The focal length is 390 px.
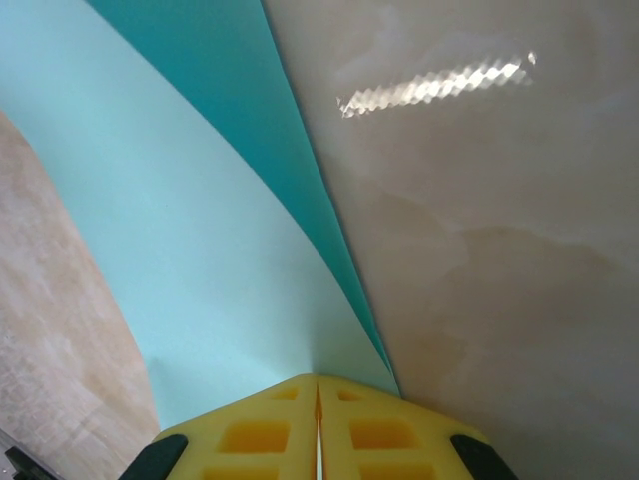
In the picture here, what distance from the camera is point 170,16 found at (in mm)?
69

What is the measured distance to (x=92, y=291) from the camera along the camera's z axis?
13.9 centimetres

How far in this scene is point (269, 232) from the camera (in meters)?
0.078

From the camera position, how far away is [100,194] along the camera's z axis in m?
0.106

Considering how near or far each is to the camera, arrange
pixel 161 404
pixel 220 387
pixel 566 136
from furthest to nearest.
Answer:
1. pixel 161 404
2. pixel 220 387
3. pixel 566 136

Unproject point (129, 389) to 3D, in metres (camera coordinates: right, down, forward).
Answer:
(-0.079, 0.060, 0.161)

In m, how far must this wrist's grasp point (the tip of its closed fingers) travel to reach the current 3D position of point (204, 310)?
0.037

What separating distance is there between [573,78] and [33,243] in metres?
0.176

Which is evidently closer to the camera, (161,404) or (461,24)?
(461,24)

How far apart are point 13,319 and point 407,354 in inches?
9.21

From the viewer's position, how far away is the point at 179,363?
12.1cm

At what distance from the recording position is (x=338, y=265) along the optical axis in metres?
0.072

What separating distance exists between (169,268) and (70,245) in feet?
0.180

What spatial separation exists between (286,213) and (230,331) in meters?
0.041

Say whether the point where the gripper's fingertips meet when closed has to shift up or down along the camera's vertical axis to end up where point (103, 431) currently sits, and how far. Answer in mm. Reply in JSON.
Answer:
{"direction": "down", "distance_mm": 67}

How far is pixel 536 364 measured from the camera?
0.197ft

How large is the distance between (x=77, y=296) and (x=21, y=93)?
2.97 inches

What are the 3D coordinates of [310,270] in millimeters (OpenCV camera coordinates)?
(-2, 5, 76)

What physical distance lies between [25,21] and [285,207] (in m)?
0.079

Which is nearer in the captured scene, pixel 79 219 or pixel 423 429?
pixel 423 429

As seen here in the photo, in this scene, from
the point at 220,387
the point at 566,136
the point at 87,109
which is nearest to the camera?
the point at 566,136

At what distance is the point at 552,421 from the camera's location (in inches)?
2.47

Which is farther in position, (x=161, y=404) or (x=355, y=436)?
(x=161, y=404)

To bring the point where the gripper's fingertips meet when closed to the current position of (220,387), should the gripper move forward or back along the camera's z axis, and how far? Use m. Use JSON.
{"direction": "forward", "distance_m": 0.020}

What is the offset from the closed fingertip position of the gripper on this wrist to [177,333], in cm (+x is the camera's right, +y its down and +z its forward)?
(-4.2, -0.9, 2.1)

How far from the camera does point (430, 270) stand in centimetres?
6.3

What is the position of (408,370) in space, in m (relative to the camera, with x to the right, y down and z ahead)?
(0.017, 0.024, 0.075)
